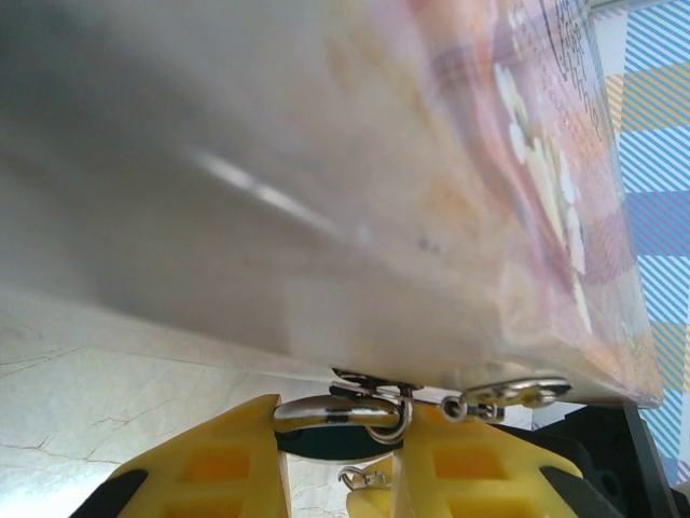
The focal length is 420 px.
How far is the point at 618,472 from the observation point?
13.8 cm

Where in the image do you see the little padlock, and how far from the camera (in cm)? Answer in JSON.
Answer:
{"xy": [323, 414], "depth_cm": 7.1}

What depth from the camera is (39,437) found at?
0.117m

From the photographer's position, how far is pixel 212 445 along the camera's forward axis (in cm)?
7.0

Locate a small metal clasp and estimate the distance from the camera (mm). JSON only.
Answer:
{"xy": [367, 380], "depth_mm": 75}

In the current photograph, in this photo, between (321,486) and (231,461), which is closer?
(231,461)

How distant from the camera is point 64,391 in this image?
0.121 metres

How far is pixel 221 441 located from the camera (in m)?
0.071

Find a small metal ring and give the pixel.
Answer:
(454, 408)

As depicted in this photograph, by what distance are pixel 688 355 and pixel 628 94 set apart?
36.9 cm

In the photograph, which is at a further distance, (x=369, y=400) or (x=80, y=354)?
(x=80, y=354)

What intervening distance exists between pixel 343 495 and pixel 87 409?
0.519 ft

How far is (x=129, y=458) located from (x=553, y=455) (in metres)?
0.129

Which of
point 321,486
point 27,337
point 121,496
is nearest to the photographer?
point 121,496

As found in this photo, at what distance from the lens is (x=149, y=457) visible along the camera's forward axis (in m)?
0.066

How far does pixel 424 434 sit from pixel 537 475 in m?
0.019

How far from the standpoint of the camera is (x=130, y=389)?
137mm

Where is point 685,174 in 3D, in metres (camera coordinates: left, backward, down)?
(-0.462, -0.558, -0.115)

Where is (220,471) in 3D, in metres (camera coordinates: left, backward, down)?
(0.019, -0.068, 0.034)

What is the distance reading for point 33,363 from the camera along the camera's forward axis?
11.5 centimetres
